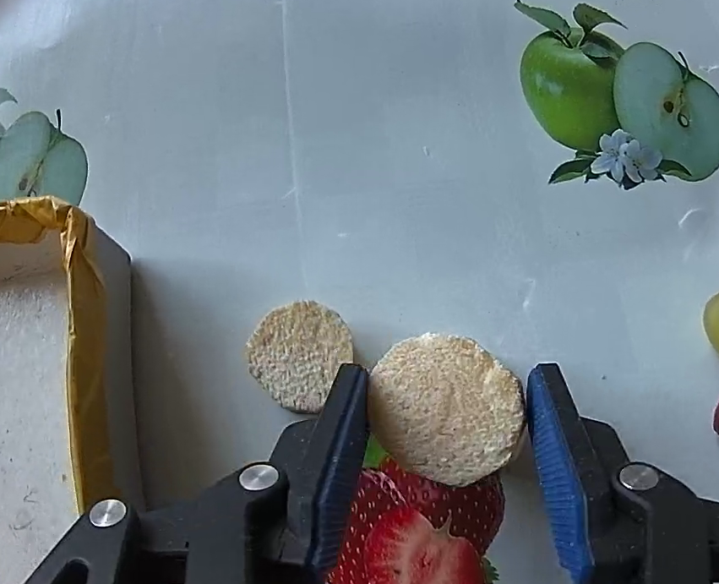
Input: Which one is more distant from the lens: the surface at (230, 532) or the surface at (40, 424)?
Output: the surface at (40, 424)
Input: Which one is more distant from the lens: the surface at (212, 203) or the surface at (363, 520)?
Output: the surface at (212, 203)
Input: Estimate how far from the lens the surface at (620, 285) is.
Output: about 15.2 cm
Input: How far is the surface at (541, 292) from where the picture was taken?
Output: about 15.3 cm
